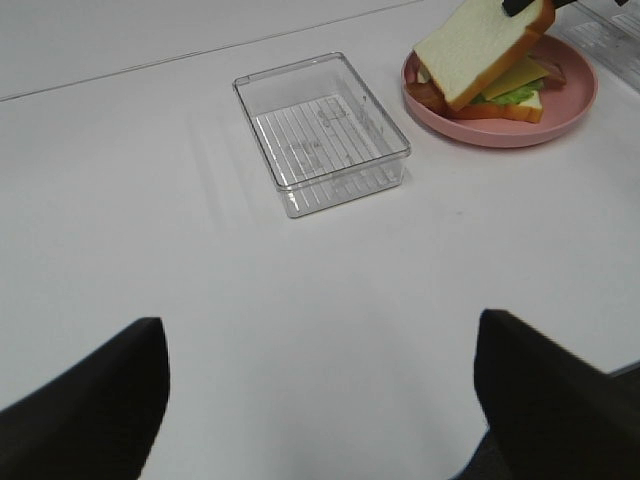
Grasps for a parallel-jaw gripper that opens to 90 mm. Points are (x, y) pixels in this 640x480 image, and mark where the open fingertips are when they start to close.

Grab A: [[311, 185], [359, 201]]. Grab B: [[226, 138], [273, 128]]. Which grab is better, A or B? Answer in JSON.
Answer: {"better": "B", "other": "off_balance"}

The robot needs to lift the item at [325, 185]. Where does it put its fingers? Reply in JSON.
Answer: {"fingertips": [[350, 127], [392, 112]]}

